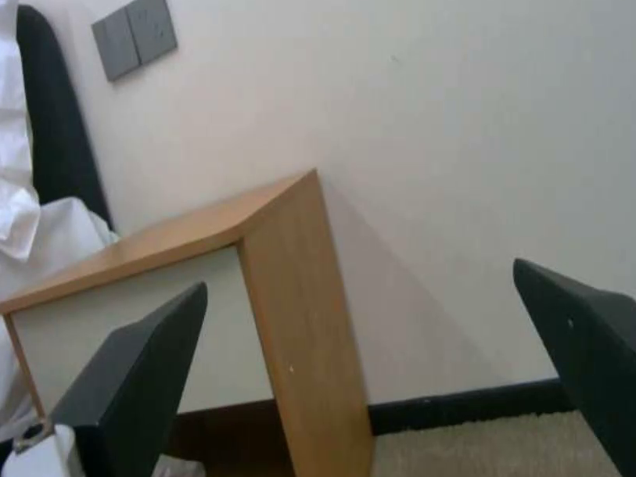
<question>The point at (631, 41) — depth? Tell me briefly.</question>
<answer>0.552 m.</answer>
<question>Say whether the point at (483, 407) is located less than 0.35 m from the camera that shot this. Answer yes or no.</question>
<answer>no</answer>
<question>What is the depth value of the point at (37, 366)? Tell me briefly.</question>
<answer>0.548 m, roughly.</answer>
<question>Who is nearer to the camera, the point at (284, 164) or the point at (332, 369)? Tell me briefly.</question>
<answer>The point at (332, 369) is in front.</answer>
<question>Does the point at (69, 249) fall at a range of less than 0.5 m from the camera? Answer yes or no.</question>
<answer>no</answer>
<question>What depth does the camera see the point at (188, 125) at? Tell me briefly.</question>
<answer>Estimated at 0.783 m.</answer>
